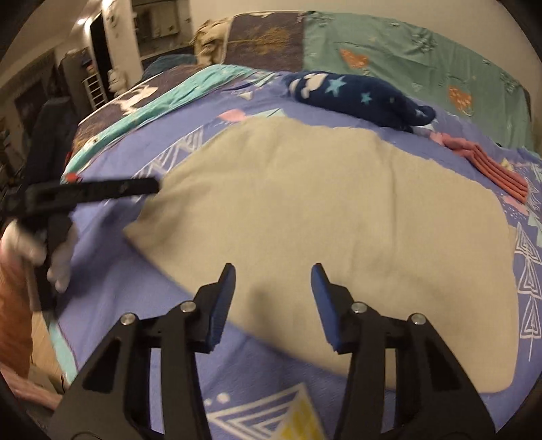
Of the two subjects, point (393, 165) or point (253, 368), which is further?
point (393, 165)

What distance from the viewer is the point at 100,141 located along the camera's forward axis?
14.48 inches

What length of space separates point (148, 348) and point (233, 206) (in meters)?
0.153

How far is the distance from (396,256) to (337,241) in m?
0.054

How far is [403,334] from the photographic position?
6.0 cm

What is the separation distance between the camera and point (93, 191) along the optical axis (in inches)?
4.74

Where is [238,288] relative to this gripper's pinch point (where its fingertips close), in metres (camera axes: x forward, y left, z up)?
(0.017, 0.025, -0.018)

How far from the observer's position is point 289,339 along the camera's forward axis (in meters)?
0.118

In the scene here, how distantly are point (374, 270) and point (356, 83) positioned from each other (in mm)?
373

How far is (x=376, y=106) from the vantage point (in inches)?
11.96

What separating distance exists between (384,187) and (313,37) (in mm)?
1111

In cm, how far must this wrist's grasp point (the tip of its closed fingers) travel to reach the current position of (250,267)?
3.3

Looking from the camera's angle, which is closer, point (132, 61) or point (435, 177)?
point (435, 177)

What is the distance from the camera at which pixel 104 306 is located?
0.133 m

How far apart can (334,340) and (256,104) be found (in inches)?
18.68

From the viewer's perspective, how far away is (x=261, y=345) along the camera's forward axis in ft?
0.387

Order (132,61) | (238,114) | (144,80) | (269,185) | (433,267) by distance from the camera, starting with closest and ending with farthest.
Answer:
(433,267) → (269,185) → (238,114) → (144,80) → (132,61)

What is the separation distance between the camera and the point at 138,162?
0.330 metres

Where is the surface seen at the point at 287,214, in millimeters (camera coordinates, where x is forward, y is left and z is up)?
(188, -15, 1)

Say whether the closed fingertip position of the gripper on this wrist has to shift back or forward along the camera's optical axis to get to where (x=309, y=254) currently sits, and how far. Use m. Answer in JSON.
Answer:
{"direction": "forward", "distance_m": 0.028}

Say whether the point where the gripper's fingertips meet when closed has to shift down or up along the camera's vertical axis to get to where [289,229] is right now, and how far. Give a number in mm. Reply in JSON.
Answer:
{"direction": "up", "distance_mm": 24}

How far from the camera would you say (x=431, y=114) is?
0.314 metres

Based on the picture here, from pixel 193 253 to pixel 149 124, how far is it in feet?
1.535

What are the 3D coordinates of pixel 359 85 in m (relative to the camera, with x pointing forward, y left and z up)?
(0.323, -0.173, 0.252)

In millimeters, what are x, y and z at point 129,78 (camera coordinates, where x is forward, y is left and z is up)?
(1965, 2026, 1942)

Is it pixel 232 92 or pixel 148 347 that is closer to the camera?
pixel 148 347

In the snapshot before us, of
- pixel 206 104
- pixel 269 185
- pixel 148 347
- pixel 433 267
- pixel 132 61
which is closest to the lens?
pixel 148 347
